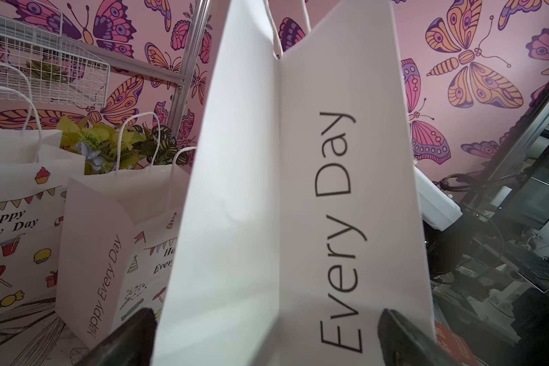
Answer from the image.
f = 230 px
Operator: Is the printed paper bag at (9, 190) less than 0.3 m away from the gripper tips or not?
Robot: No.
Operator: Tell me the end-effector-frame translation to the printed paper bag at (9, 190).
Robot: Left: 0.364 m, then down: 0.057 m, then forward: 0.226 m.
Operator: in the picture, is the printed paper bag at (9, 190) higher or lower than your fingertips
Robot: Higher.
